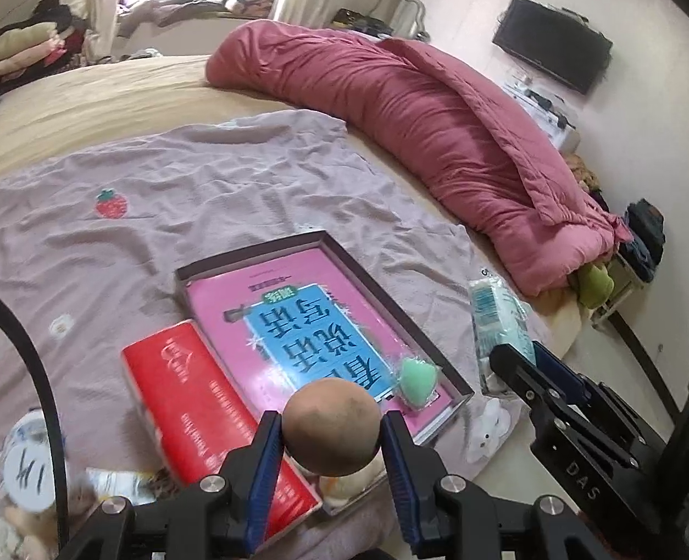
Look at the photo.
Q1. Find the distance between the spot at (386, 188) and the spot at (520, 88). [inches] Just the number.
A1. 71.9

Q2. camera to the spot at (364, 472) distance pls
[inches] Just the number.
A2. 9.9

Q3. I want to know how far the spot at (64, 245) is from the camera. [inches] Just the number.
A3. 13.9

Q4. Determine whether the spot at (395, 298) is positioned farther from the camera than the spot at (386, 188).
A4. No.

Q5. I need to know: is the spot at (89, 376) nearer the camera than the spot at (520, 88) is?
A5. Yes.

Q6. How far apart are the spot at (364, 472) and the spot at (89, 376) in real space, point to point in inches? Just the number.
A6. 11.4

